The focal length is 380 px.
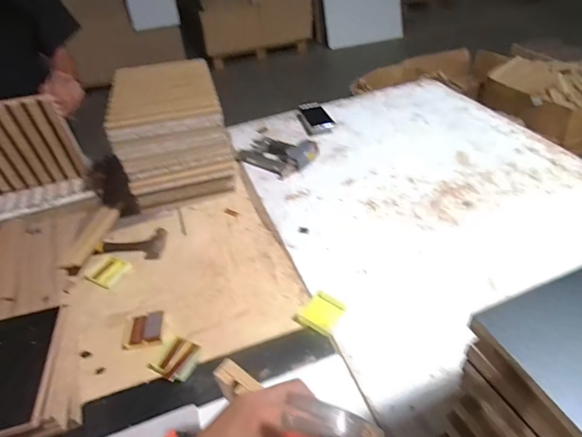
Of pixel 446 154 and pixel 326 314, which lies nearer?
pixel 326 314

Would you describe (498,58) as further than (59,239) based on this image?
Yes

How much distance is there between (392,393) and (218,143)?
23.65 inches

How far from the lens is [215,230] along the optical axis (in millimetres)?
861

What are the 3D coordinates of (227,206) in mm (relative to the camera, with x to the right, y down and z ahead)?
(-152, -28, 906)

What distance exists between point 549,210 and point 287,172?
605mm

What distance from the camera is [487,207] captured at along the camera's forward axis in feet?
2.77

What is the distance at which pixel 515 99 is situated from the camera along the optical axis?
174.8 cm

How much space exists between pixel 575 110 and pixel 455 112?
81.6 centimetres

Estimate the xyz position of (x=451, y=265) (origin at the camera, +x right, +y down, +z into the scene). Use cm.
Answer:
(31.7, 9.4, 74.3)

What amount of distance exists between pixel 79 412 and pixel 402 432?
0.47 meters

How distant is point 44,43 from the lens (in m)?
1.18

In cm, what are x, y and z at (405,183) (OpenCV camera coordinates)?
(28.2, -8.5, 92.3)

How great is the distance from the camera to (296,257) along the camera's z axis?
0.78 m

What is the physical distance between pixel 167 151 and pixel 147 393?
47.4 cm

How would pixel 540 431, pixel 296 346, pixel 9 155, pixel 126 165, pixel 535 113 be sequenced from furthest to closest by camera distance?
pixel 535 113 → pixel 9 155 → pixel 126 165 → pixel 296 346 → pixel 540 431

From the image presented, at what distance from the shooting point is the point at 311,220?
2.806 ft

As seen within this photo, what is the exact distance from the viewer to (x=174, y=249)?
0.82 meters

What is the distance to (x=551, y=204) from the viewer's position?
0.82m

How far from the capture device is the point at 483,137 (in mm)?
1063

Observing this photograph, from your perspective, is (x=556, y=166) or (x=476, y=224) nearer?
(x=476, y=224)

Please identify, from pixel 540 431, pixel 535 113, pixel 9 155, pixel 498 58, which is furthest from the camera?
pixel 498 58

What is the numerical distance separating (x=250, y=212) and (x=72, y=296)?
1.323 ft
